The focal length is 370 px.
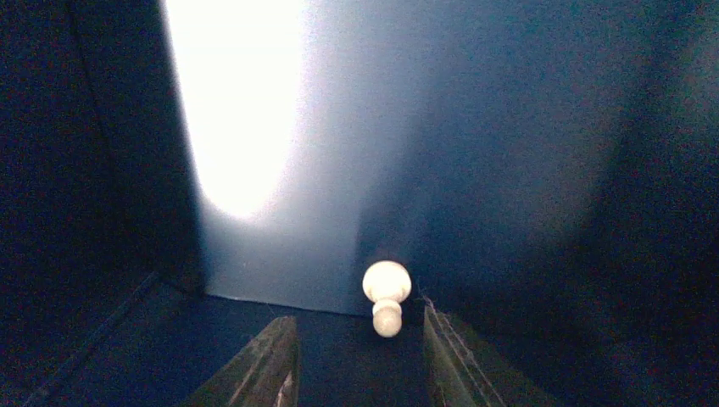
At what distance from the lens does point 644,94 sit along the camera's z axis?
9.1 cm

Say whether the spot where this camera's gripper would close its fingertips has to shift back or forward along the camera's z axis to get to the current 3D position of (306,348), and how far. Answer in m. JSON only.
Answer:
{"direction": "forward", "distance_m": 0.025}

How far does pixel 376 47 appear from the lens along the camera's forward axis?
0.092m

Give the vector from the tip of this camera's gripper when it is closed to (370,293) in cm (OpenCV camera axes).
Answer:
(0.1, -0.6, 2.3)

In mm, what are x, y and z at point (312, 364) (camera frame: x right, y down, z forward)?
(-16, 50, 116)

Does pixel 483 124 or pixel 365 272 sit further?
pixel 365 272

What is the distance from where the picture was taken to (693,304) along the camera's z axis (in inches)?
4.39

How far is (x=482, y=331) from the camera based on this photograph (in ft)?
0.428

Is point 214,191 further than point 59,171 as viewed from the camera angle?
Yes

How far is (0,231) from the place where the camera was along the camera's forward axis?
0.082 meters

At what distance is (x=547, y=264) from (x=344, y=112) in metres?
0.079

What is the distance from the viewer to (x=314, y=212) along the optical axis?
0.115 m

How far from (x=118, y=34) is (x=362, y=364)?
11.8 centimetres

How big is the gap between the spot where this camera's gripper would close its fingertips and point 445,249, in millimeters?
39

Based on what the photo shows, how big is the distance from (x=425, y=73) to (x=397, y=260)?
0.059 m

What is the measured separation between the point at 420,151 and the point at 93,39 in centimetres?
9.3

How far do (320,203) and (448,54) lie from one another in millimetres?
56

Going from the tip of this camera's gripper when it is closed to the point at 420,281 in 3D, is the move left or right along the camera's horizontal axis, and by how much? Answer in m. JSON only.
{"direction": "right", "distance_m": 0.018}

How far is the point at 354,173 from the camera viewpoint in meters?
0.108

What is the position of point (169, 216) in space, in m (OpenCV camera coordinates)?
(-0.064, 0.003, 0.121)

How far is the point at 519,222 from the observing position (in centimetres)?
11.0

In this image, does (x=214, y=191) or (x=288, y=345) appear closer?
(x=288, y=345)

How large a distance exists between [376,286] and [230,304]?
56mm

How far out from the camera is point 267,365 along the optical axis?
0.069 metres

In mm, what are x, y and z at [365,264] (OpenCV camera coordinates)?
(2, 19, 122)
